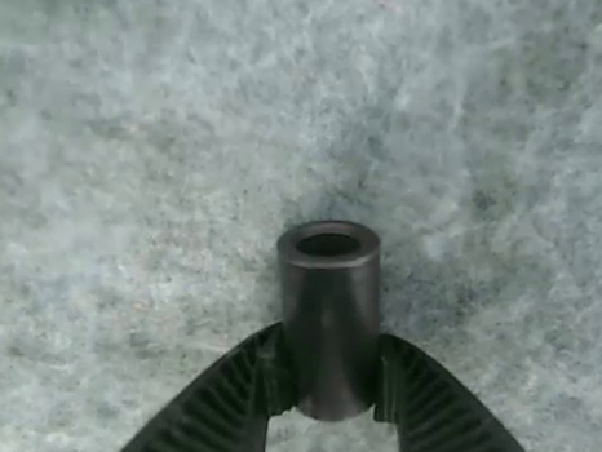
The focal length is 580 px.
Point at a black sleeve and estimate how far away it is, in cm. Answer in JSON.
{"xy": [328, 284], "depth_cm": 10.2}
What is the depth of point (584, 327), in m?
0.124
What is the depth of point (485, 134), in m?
0.113
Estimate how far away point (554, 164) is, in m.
0.115
